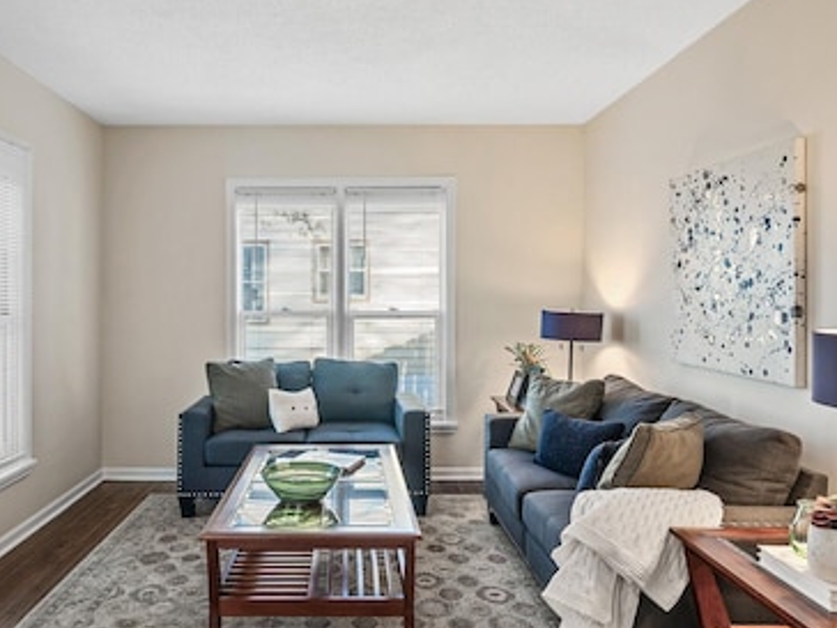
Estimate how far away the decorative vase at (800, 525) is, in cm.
177.1
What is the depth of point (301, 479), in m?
2.625
